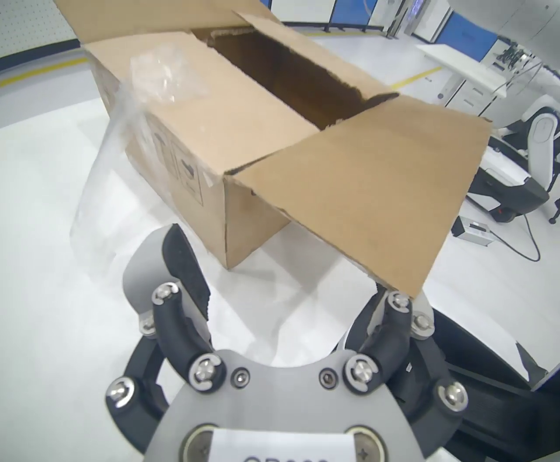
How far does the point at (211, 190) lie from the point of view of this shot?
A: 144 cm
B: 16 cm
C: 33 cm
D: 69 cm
B
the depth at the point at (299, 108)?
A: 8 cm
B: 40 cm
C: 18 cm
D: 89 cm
B
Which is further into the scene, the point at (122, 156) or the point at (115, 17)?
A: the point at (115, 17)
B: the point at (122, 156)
B
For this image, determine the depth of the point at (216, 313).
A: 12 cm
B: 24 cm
B
